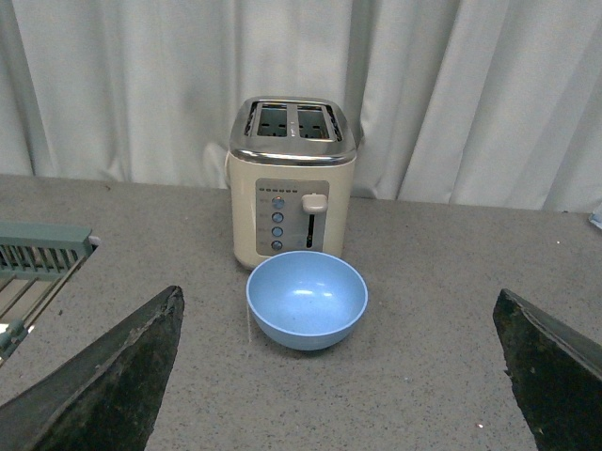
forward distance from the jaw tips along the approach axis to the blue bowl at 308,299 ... 29.2 centimetres.
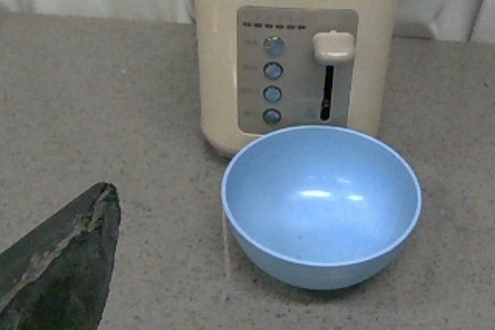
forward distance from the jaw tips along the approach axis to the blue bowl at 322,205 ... 29.2 centimetres.
